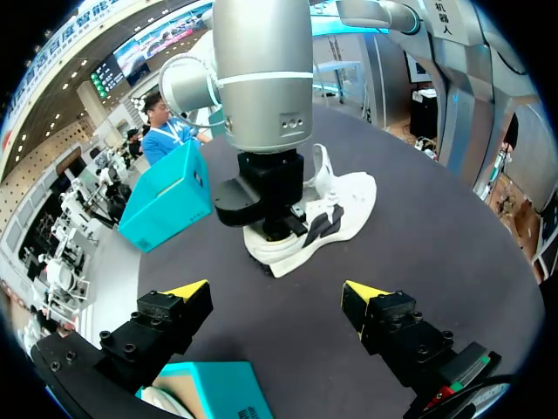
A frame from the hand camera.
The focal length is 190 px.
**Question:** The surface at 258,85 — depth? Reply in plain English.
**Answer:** Seen from the camera, the surface at 258,85 lies at a depth of 0.124 m.

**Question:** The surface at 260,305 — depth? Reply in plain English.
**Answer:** Seen from the camera, the surface at 260,305 lies at a depth of 0.307 m.

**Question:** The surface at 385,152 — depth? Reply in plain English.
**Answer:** Seen from the camera, the surface at 385,152 lies at a depth of 0.457 m.

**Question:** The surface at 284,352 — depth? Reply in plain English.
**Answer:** Seen from the camera, the surface at 284,352 lies at a depth of 0.240 m.

